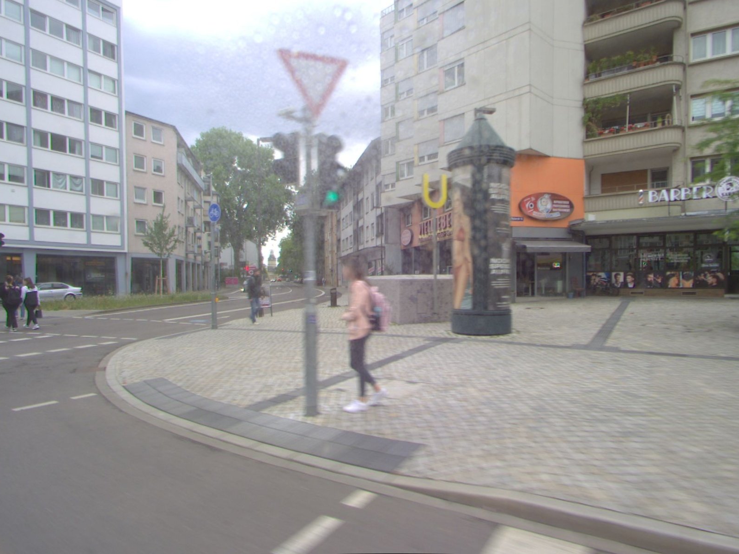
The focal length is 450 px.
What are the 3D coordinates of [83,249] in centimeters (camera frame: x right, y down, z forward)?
(-2290, -213, 3791)

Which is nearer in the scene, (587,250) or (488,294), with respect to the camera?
(488,294)

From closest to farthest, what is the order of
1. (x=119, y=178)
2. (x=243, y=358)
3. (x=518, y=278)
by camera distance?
1. (x=243, y=358)
2. (x=518, y=278)
3. (x=119, y=178)

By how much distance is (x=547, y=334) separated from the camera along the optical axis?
1083 centimetres

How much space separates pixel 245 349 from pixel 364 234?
137ft

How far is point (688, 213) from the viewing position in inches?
806

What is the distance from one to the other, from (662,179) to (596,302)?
817cm

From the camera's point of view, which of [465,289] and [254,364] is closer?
[254,364]

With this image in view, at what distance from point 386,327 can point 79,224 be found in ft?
133

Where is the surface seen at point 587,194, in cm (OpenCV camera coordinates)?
(1155, -419, 2341)

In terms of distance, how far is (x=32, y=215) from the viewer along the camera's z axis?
35.0 metres

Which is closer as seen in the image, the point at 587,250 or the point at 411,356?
the point at 411,356

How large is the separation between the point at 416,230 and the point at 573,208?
14.3 meters

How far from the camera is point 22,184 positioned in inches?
1352

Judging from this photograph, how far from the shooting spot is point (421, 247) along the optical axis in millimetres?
36755

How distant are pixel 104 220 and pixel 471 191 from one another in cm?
3773

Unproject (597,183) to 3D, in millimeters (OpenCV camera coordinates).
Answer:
(12411, -4841, 24042)

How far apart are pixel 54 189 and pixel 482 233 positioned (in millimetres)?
37415

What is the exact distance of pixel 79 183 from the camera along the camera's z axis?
37.9 metres

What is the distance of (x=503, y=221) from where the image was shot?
10863 mm

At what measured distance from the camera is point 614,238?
24982 mm

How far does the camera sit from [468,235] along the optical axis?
10.9m

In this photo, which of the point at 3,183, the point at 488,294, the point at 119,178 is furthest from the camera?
the point at 119,178
